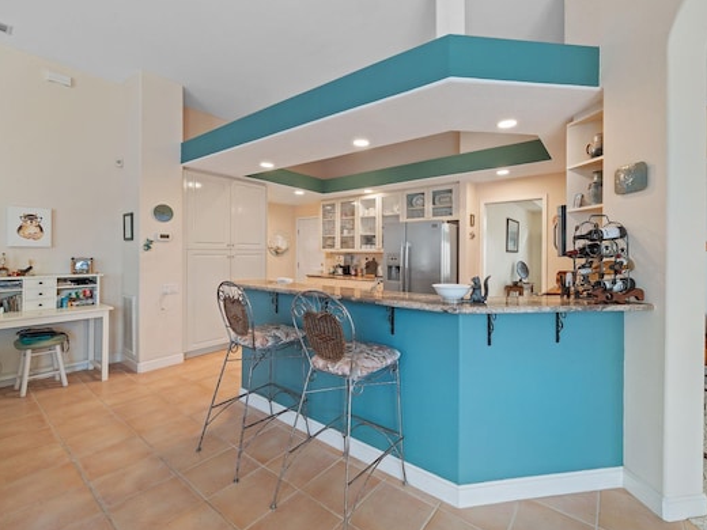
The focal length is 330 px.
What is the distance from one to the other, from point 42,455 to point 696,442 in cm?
373

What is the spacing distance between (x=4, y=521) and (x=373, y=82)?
3.01 m

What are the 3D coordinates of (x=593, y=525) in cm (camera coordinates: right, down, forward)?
(114, 123, 149)

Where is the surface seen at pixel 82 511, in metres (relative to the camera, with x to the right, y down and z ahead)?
(-1.32, 1.22, 1.82)

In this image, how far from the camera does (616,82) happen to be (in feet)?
5.68

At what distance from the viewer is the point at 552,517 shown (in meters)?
1.56

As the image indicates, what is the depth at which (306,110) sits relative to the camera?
8.55 feet

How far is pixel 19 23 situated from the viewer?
3.15 m

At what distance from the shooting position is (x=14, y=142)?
3563 mm

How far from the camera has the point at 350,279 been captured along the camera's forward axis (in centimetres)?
582

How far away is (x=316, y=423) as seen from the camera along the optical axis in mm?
2396

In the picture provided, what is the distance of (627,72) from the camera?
167 centimetres

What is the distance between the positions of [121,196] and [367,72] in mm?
3404

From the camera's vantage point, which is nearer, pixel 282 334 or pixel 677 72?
pixel 677 72

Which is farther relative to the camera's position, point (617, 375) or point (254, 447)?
point (254, 447)

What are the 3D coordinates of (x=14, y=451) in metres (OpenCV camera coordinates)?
(-2.14, 1.19, 2.39)

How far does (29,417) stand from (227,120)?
394cm

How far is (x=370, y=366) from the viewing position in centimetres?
169

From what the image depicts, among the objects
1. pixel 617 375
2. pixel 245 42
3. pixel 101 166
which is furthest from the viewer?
pixel 101 166

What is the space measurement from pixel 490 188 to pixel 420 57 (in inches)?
126

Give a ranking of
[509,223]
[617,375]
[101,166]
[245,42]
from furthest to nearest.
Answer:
[509,223] → [101,166] → [245,42] → [617,375]

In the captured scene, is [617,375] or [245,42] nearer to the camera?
[617,375]

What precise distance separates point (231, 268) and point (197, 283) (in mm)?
469
